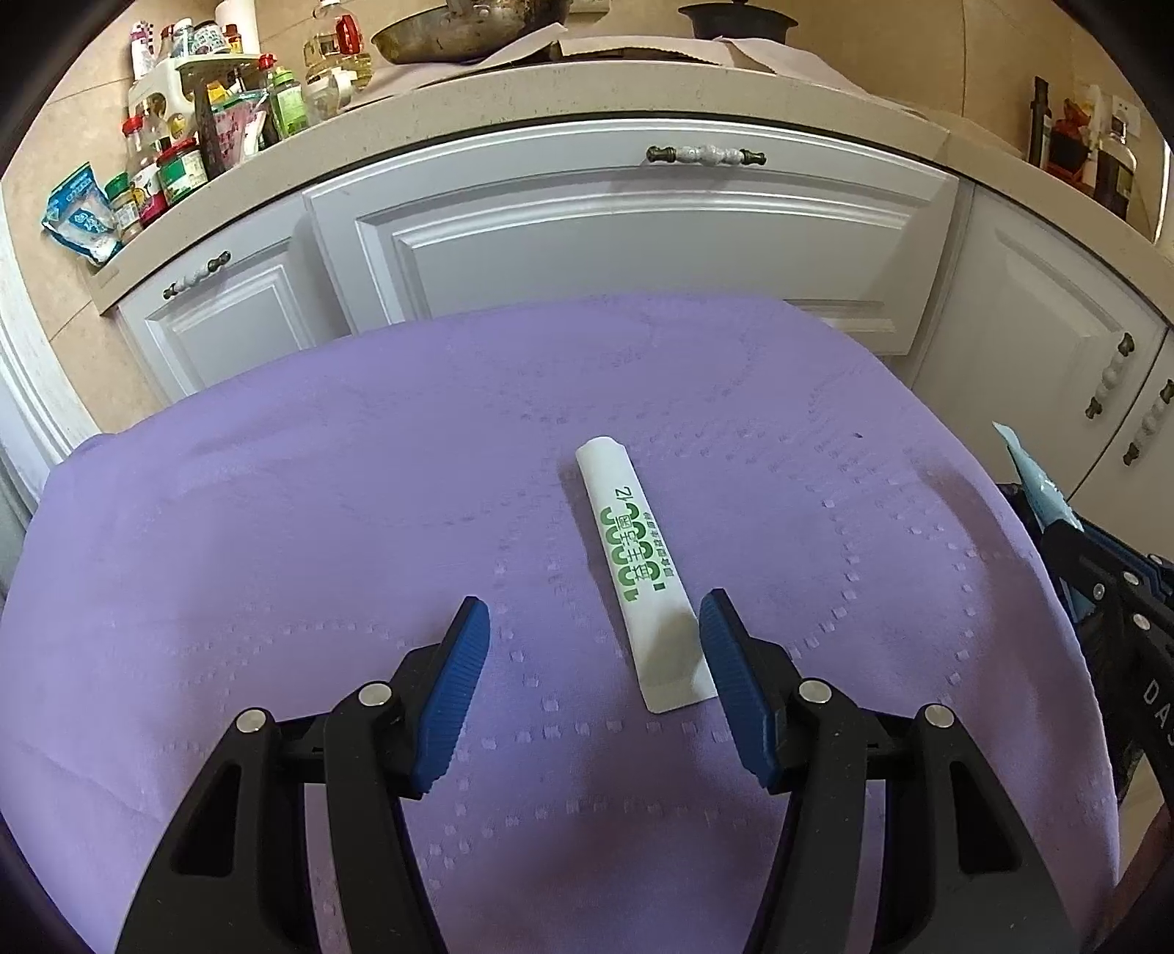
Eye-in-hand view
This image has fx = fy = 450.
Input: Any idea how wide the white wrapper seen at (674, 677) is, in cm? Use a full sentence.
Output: Side to side, the width of the white wrapper seen at (674, 677) is about 1.8 cm.
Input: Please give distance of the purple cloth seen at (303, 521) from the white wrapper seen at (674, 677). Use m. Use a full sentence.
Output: Measured in 3D, the distance from the purple cloth seen at (303, 521) to the white wrapper seen at (674, 677) is 0.160 m.
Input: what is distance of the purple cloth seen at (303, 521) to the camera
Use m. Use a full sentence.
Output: In this image, the depth of the purple cloth seen at (303, 521) is roughly 0.165 m.
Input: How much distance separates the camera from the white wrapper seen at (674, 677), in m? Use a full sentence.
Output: The camera sees the white wrapper seen at (674, 677) at a depth of 0.114 m.
